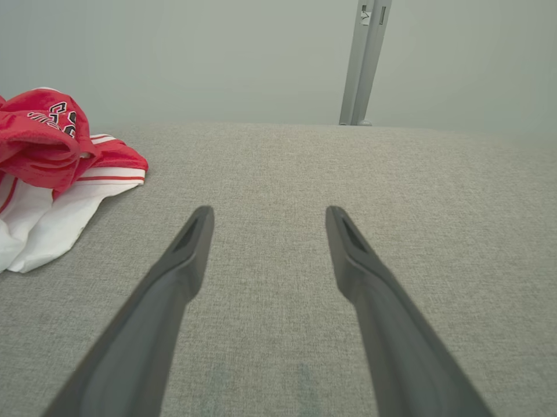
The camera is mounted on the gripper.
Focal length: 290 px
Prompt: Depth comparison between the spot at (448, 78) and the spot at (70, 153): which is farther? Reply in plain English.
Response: In terms of distance to the camera, between the spot at (448, 78) and the spot at (70, 153) the larger belongs to the spot at (448, 78).

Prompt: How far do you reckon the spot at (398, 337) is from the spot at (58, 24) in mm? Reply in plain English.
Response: distance from the spot at (398, 337) to the spot at (58, 24) is roughly 855 mm

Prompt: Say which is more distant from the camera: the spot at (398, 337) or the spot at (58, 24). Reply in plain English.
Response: In terms of distance to the camera, between the spot at (398, 337) and the spot at (58, 24) the larger belongs to the spot at (58, 24).

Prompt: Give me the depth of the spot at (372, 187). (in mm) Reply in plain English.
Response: The camera sees the spot at (372, 187) at a depth of 286 mm.

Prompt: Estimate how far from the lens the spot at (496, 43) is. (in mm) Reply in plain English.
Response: The spot at (496, 43) lies at roughly 624 mm from the camera.

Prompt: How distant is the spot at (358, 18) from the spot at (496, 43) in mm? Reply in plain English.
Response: In the real scene, the spot at (496, 43) and the spot at (358, 18) are separated by 324 mm, point to point.

